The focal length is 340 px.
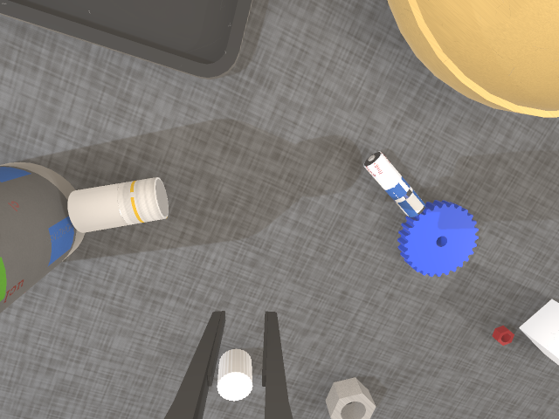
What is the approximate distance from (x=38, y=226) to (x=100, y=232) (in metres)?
0.055

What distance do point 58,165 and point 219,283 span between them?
128mm

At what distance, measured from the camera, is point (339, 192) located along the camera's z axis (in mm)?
236

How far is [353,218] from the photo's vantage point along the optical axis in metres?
0.242

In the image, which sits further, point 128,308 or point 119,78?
point 128,308

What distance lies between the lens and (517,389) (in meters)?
0.304

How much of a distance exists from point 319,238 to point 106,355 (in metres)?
0.177

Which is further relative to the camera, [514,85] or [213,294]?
[213,294]

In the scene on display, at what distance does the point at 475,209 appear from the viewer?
0.251 meters

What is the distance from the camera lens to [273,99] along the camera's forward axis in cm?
21.4

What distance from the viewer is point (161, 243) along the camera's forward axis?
0.760 ft

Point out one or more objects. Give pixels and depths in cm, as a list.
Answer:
- cap (235, 374): 23.8 cm
- nut (348, 394): 26.5 cm
- battery (118, 205): 19.6 cm
- gear (448, 242): 24.3 cm

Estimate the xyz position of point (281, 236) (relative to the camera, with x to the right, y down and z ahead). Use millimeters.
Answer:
(2, 19, 240)

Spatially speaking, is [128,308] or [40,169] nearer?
[40,169]

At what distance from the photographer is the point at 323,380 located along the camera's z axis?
278 millimetres

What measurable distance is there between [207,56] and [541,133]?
0.233m

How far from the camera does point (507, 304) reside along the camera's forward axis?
277 millimetres

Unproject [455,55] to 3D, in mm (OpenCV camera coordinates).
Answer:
(106, -93, 206)
